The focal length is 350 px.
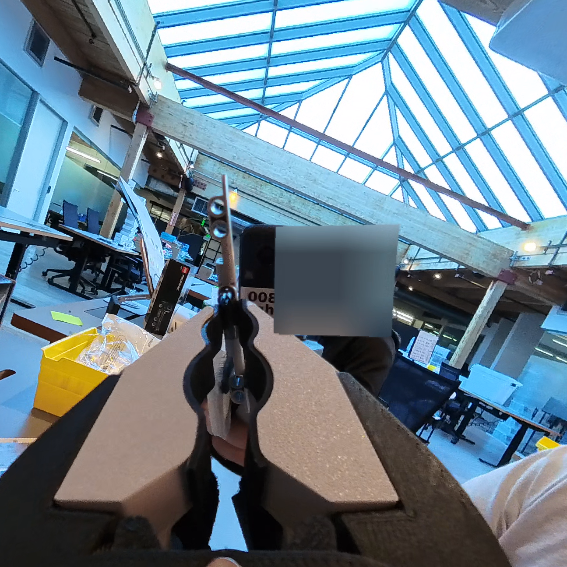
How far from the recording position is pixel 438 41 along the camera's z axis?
558.2 centimetres

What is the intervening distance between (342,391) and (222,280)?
2.56 inches

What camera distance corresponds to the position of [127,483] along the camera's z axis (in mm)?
58

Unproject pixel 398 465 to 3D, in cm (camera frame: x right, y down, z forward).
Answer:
(2.2, 3.7, 6.9)

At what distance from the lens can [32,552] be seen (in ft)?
0.148

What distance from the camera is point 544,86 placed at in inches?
211.25

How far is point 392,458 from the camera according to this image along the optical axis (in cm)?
7.1

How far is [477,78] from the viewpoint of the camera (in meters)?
5.745

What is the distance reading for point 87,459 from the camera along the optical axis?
0.203 ft

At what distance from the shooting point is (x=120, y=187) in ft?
4.287

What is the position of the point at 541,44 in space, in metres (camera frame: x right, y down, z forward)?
(1.199, -1.097, 2.106)

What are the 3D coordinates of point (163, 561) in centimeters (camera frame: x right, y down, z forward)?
(-1.8, 4.1, 4.4)

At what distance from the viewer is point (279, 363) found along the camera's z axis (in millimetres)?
96
